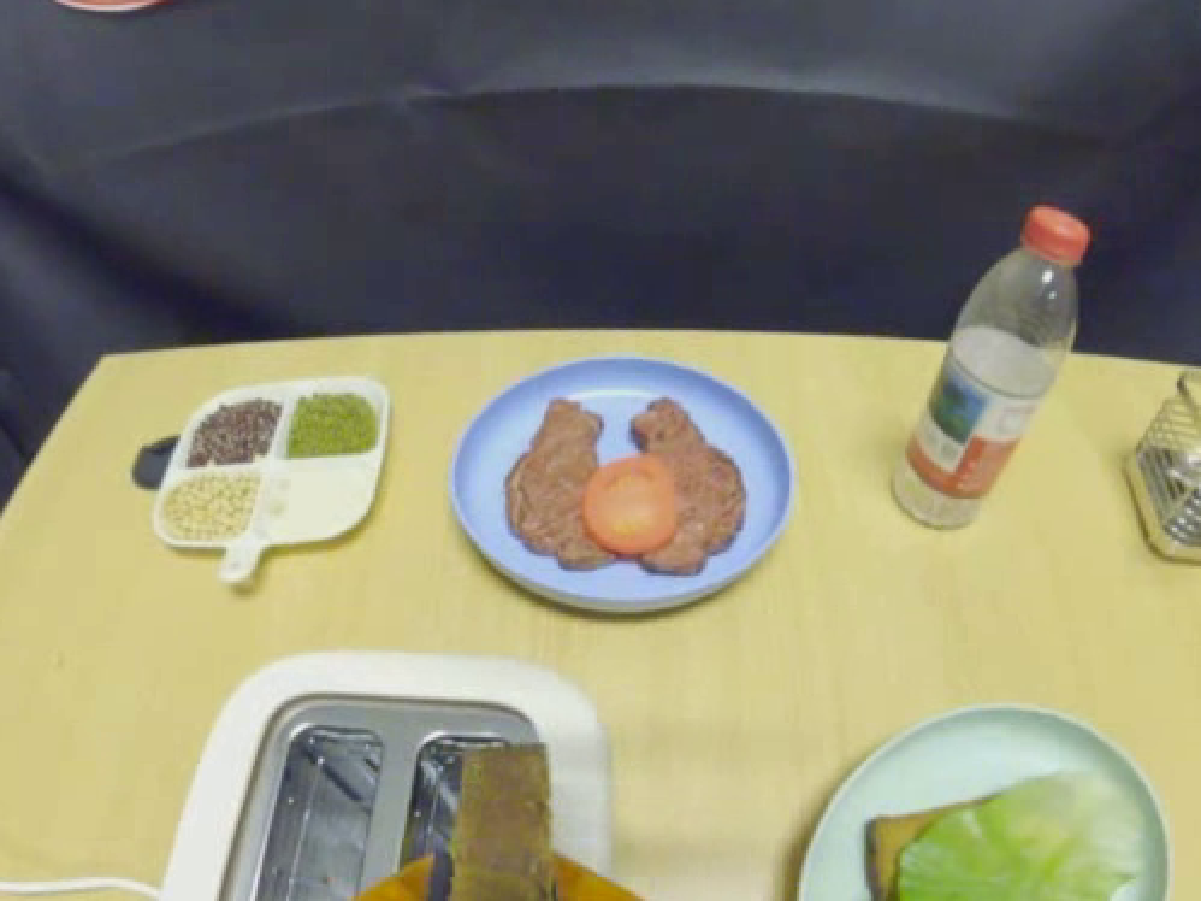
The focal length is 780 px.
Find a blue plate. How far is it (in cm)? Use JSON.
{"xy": [614, 381], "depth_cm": 52.0}
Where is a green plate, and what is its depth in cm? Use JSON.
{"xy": [978, 748], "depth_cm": 31.9}
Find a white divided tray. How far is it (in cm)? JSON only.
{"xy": [316, 490], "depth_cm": 47.8}
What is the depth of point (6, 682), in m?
0.407
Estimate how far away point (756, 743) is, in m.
0.359
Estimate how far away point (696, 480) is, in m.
0.456
